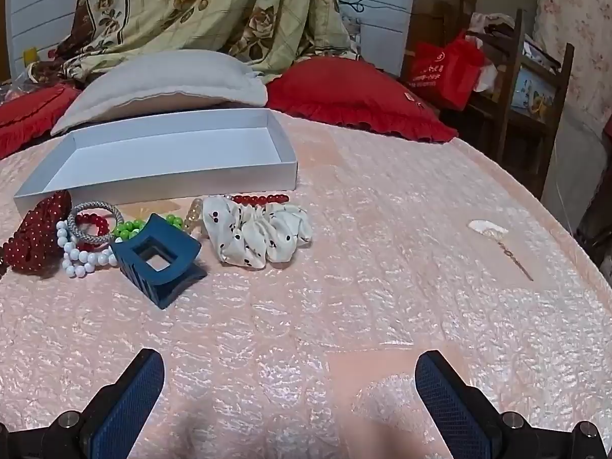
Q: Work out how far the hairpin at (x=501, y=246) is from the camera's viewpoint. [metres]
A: 0.289 metres
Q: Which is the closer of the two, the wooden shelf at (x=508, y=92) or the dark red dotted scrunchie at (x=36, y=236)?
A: The dark red dotted scrunchie
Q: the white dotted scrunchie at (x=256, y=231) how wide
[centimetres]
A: 8.6 centimetres
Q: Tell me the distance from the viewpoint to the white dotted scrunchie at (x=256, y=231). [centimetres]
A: 23.4 centimetres
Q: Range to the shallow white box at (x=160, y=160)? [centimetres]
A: 36.7 centimetres
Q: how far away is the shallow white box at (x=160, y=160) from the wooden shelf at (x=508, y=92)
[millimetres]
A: 1130 millimetres
